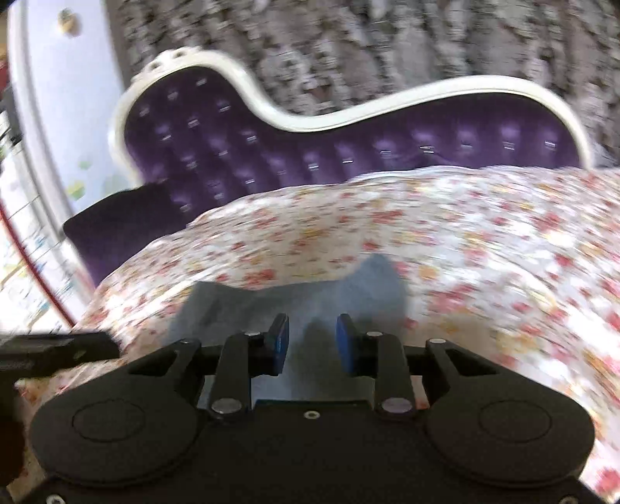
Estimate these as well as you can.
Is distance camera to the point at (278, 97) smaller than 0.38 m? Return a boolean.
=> False
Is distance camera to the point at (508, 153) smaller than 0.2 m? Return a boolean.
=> False
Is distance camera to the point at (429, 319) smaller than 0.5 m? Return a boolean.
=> True
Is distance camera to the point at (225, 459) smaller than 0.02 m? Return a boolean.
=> False
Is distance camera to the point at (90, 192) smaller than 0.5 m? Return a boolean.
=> False
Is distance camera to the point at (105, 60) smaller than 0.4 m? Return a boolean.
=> False
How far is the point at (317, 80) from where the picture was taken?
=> 0.618 m
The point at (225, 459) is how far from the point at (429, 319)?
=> 0.220 m
